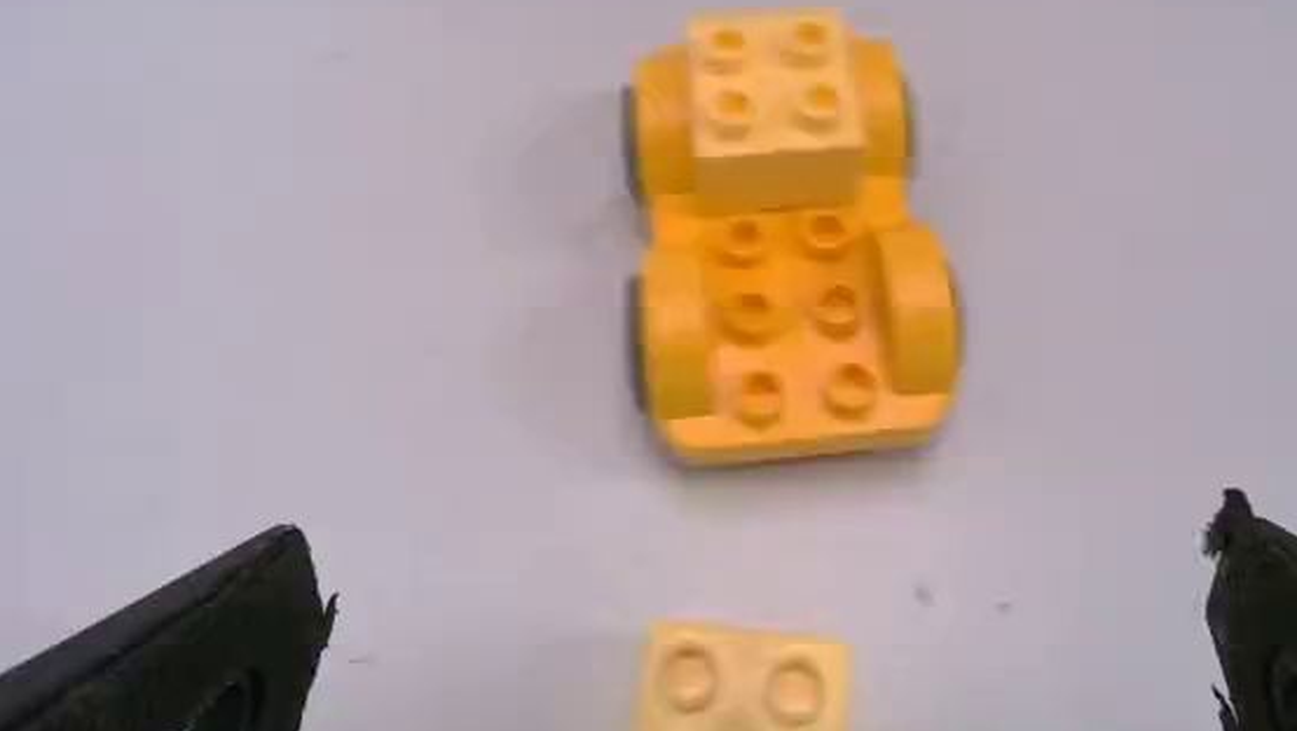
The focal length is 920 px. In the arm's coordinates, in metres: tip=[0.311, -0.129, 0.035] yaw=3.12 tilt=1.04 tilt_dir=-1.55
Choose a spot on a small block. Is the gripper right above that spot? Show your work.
Small block: at (743, 713)
Where the gripper would land: (792, 653)
Gap right in the picture ≈ -0.008 m
Gap up in the picture ≈ -0.008 m
Picture right, in the arm's axes = (cos(yaw), sin(yaw)) = (cos(3.12), sin(3.12)) = (-1.000, 0.022)
Picture up, in the arm's axes = (-sin(yaw), cos(yaw)) = (-0.022, -1.000)
Move = gap right * picture right + gap up * picture up = -0.008 * (-1.000, 0.022) + (-0.008) * (-0.022, -1.000) = (0.008, 0.008) m
Goal = tip + move = (0.311, -0.129) + (0.008, 0.008) = (0.319, -0.121) m
Length of the move = sqrt(0.008^2 + 0.008^2) = 0.011 m
Lined up (within 0.02 m)? 0.011 < 0.02, so yes
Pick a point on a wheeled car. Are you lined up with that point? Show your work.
Wheeled car: at (790, 235)
Where the gripper would land: (792, 653)
Gap right in the picture ≈ 0.000 m
Gap up in the picture ≈ 0.075 m
Picture right, in the arm's axes = (cos(yaw), sin(yaw)) = (cos(3.12), sin(3.12)) = (-1.000, 0.022)
Picture up, in the arm's axes = (-sin(yaw), cos(yaw)) = (-0.022, -1.000)
Move = gap right * picture right + gap up * picture up = 0.000 * (-1.000, 0.022) + 0.075 * (-0.022, -1.000) = (-0.002, -0.075) m
Goal = tip + move = (0.311, -0.129) + (-0.002, -0.075) = (0.309, -0.204) m
Length of the move = sqrt((-0.002)^2 + (-0.075)^2) = 0.075 m
Lined up (within 0.02 m)? 0.075 >= 0.02, so no
